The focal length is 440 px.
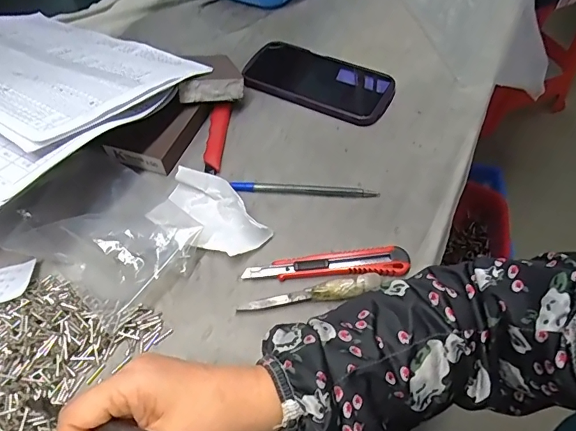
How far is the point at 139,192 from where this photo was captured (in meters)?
0.418

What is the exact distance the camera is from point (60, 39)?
499 mm

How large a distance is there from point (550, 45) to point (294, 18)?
1242 mm

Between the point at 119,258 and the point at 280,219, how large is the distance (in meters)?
0.142

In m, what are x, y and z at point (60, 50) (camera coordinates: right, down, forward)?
(-0.245, -0.178, 0.472)

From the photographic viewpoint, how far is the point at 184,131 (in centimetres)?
44.9

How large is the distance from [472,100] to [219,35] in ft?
1.044

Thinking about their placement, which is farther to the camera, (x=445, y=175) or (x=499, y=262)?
(x=445, y=175)

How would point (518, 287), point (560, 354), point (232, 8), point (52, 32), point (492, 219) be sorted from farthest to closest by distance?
point (492, 219), point (232, 8), point (52, 32), point (518, 287), point (560, 354)

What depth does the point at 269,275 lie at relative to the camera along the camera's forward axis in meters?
0.369

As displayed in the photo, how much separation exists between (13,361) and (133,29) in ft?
1.419

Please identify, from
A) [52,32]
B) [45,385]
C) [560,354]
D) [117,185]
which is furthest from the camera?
[52,32]

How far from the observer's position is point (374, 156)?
43.6 cm

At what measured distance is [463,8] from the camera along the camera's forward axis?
0.578 meters

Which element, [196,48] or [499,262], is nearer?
[499,262]

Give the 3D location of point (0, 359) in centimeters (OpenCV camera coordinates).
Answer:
(-21.2, 10.6, 32.3)

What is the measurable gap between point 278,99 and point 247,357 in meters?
0.285

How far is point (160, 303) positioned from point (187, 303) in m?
0.022

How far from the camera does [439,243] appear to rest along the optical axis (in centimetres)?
38.7

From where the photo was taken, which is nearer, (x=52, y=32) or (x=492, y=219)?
(x=52, y=32)

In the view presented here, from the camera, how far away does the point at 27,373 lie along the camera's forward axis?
32.2 cm

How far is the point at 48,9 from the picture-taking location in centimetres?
57.9

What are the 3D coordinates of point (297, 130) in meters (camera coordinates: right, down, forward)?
(0.010, -0.090, 0.461)
